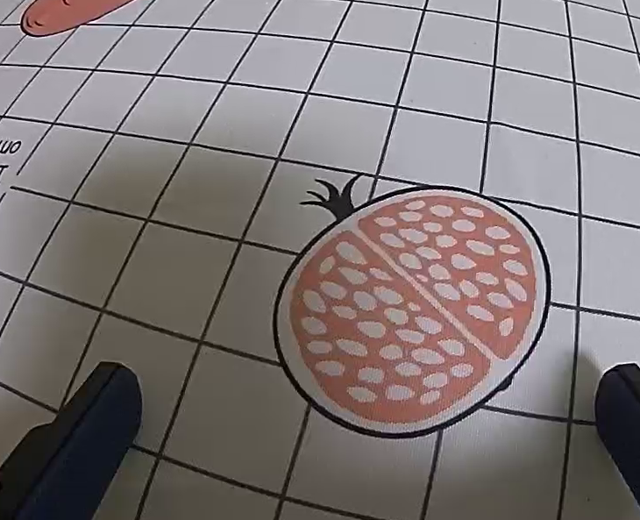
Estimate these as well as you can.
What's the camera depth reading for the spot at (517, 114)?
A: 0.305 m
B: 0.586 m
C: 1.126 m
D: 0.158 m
D
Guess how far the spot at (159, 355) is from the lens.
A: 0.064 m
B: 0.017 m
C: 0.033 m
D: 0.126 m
D
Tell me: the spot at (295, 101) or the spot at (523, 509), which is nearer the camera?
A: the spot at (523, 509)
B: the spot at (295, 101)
A
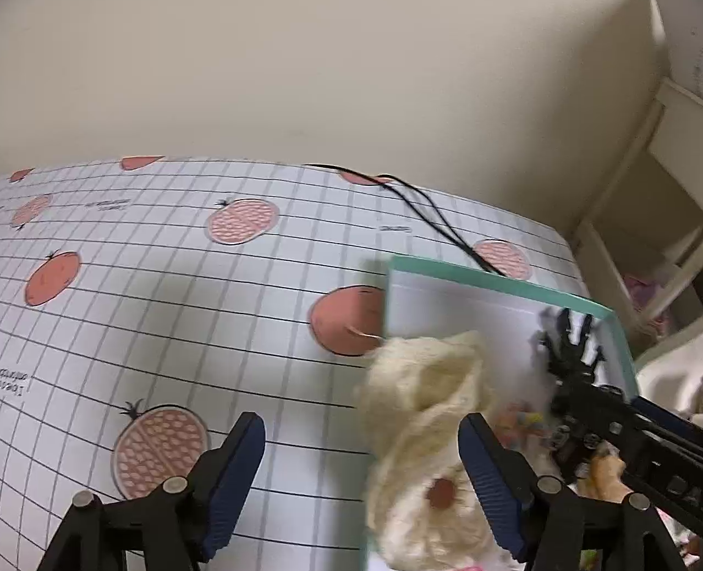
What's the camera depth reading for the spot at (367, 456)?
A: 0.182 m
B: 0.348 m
A
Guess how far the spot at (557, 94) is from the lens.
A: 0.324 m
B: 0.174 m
A
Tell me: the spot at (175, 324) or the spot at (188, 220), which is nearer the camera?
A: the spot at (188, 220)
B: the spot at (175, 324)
B
